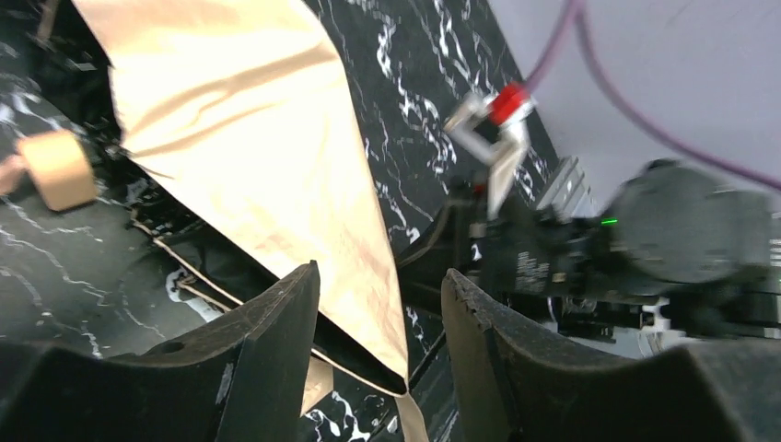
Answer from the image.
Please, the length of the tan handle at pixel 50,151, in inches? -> 1.7
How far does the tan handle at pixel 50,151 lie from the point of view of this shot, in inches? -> 8.0
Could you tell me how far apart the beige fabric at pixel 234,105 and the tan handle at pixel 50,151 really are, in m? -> 0.096
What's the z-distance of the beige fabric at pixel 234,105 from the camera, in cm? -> 21.7
